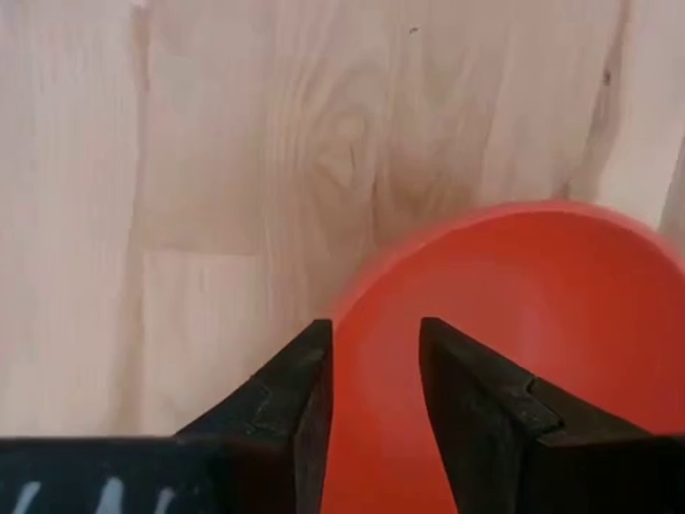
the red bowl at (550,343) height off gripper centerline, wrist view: Down 0.05 metres.
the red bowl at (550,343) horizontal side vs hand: Right.
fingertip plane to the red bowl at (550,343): 0.09 metres.
